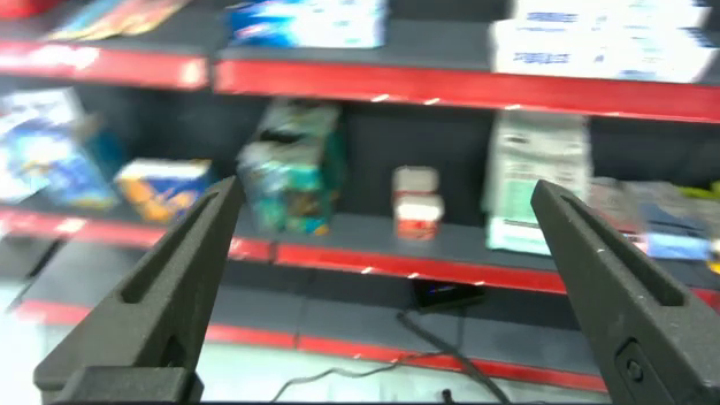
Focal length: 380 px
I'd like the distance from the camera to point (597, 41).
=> 412 mm
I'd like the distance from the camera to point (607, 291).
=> 83 mm
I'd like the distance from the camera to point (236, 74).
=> 471 mm
